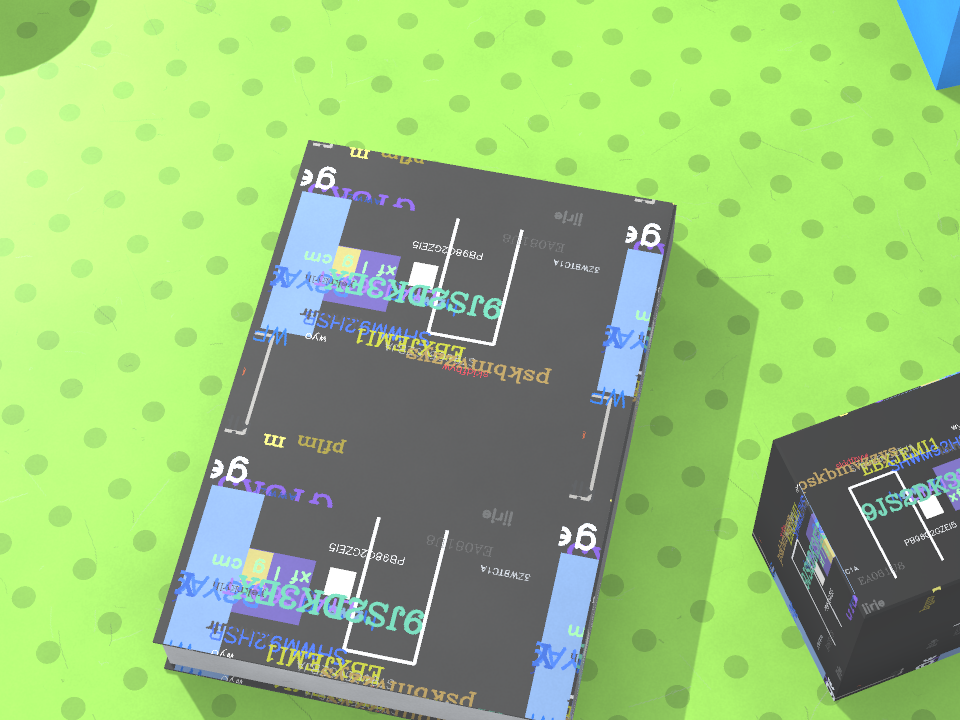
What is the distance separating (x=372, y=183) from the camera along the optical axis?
0.76 m

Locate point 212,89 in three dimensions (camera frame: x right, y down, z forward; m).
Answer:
(-0.101, -0.102, 0.812)

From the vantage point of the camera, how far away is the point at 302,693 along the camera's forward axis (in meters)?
0.70

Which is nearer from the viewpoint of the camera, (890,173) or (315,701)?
(315,701)

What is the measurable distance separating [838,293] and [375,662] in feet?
0.72

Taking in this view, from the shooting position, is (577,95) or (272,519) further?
(577,95)

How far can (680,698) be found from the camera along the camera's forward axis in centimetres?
69.3

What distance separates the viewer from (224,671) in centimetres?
69.7

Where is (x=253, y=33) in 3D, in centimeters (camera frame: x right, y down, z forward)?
(-8.7, -12.5, 82.4)

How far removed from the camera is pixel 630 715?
0.69m

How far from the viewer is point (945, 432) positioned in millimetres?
655

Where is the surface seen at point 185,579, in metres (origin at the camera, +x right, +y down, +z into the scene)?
(-0.095, 0.071, 0.690)

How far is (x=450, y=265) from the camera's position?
2.441 ft

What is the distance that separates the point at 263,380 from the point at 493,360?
7.8 centimetres

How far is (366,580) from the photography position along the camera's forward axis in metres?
0.69

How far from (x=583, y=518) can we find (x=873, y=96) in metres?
0.22

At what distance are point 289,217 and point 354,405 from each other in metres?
0.08

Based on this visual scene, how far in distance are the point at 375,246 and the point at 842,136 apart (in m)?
0.18

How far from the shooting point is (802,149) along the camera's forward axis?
793 mm

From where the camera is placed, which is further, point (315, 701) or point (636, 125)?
point (636, 125)

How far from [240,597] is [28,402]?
0.12 m
